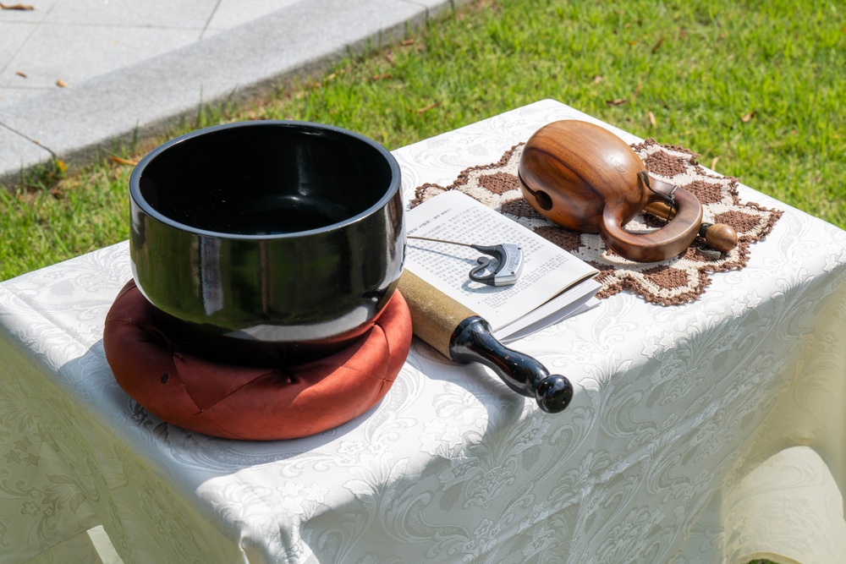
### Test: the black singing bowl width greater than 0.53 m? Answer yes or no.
No.

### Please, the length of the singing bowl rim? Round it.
0.2 m.

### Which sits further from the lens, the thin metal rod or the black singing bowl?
The thin metal rod.

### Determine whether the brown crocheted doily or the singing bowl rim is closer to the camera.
The singing bowl rim.

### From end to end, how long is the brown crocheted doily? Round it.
0.4 m.

